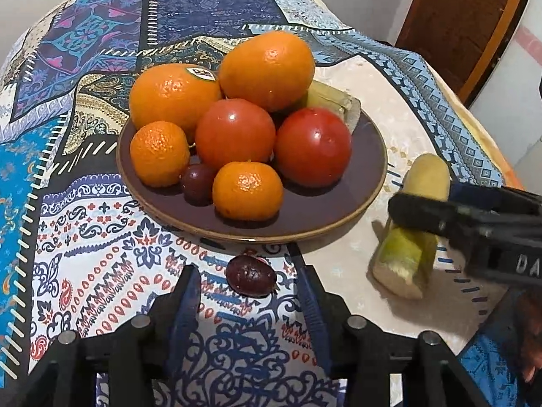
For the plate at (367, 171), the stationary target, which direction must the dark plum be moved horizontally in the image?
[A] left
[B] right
[B] right

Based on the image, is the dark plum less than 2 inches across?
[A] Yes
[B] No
[A] Yes

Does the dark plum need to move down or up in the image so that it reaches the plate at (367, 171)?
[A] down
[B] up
[B] up

